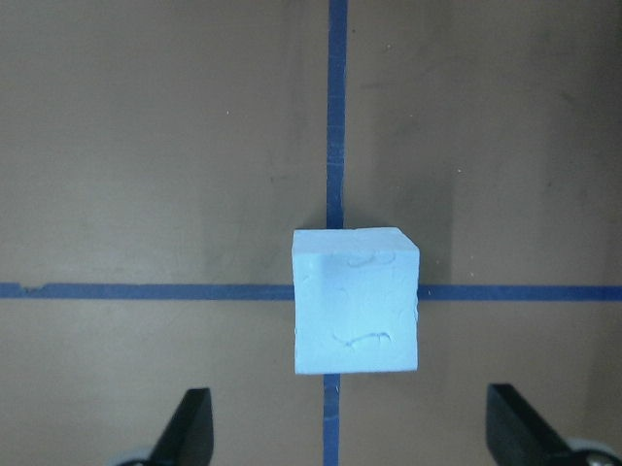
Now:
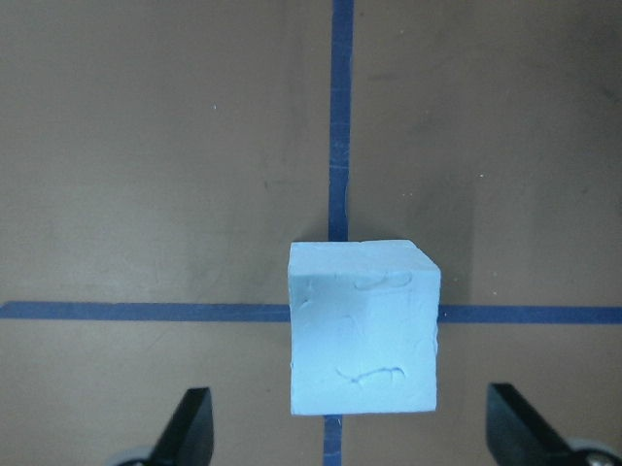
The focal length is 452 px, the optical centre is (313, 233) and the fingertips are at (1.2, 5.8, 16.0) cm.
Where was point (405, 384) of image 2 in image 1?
[391, 347]
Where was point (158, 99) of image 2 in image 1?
[178, 106]
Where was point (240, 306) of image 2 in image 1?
[250, 286]
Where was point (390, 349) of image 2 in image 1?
[378, 318]
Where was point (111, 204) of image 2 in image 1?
[137, 197]
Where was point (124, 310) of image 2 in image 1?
[149, 290]
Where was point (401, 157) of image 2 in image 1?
[389, 155]
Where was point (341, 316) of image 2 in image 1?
[337, 289]
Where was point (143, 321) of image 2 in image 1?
[165, 300]
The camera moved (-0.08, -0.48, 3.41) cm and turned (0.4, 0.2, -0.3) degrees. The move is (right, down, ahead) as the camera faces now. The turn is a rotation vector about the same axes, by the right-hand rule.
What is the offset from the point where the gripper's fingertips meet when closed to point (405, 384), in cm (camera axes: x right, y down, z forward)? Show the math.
In image 1: (391, 347)
Lens distortion: small
Corrected for the turn = (391, 347) rotated by (-0.4, -0.2, 0.3) degrees = (389, 351)
Parallax in y = 351 - 384 = -33 px
Pixels from centre = 351 - 233 = 118 px
Depth = (focal length * move down - pixels from centre * move ahead) / parallax = (452 * (-0.48) - 118 * 3.41) / (-33) = (-216.96 - 402.38) / (-33) = -619.34 / (-33) = 18.8 cm
Right of the camera = (x - centre x) * depth / focal length = (405 - 313) * 18.8 / 452 = 3.8 cm
Down from the camera = (y - centre y) * depth / focal length = (384 - 233) * 18.8 / 452 = 6.3 cm
Offset = (right, down, depth) - fingertips = (3.8, 6.3, 18.8) - (1.2, 5.8, 16.0) = (2.6, 0.5, 2.8) cm
Between the fingers? no
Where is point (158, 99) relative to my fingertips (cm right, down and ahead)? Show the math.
In image 1: (178, 106)
Lens distortion: small
Corrected for the turn = (178, 106) rotated by (-0.4, -0.2, 0.3) degrees = (177, 109)
Parallax in x = 177 - 158 = 19 px
Pixels from centre = 177 - 313 = -136 px
Depth = (focal length * move right - pixels from centre * move ahead) / parallax = (452 * (-0.08) - (-136) * 3.41) / 19 = (-36.16 - (-463.76)) / 19 = 427.6 / 19 = 22.5 cm
Right of the camera = (x - centre x) * depth / focal length = (158 - 313) * 22.5 / 452 = -7.7 cm
Down from the camera = (y - centre y) * depth / focal length = (99 - 233) * 22.5 / 452 = -6.7 cm
Offset = (right, down, depth) - fingertips = (-7.7, -6.7, 22.5) - (1.2, 5.8, 16.0) = (-8.9, -12.5, 6.5) cm
Between the fingers? no
